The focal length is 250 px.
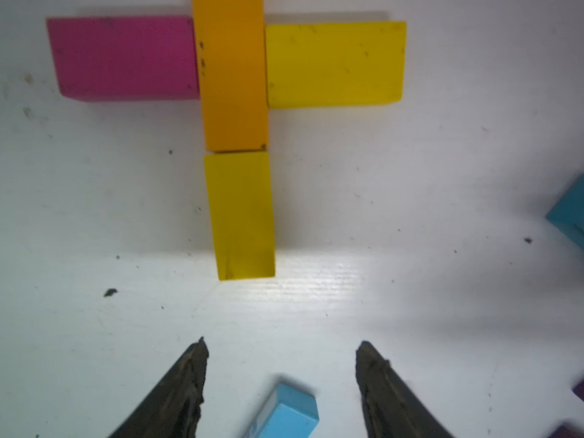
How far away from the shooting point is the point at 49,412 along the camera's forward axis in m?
0.158

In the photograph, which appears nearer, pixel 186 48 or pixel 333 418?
pixel 186 48

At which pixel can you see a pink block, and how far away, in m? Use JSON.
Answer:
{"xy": [125, 58], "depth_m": 0.101}

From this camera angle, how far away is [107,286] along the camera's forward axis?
5.48 inches

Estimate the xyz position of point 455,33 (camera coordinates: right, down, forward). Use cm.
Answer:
(7.8, -8.3, 12.0)

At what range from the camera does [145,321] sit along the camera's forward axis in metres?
0.146

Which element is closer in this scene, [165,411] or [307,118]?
[165,411]

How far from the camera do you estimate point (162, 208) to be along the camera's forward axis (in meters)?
0.131

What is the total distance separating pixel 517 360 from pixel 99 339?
0.266 metres

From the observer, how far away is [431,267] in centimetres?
14.8

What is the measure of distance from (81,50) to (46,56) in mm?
30

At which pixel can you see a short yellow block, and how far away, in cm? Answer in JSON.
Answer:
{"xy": [243, 216], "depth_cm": 12.0}

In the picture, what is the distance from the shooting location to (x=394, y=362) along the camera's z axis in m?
0.162

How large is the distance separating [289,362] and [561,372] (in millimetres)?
181

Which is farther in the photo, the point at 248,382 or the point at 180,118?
the point at 248,382

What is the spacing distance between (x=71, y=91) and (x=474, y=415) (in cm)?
29.5

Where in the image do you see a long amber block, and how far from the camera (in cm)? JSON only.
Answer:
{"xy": [234, 57], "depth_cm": 10.4}

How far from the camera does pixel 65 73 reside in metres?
0.101

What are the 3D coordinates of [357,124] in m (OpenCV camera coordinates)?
(0.033, -0.045, 0.127)

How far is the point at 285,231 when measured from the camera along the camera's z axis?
138 mm
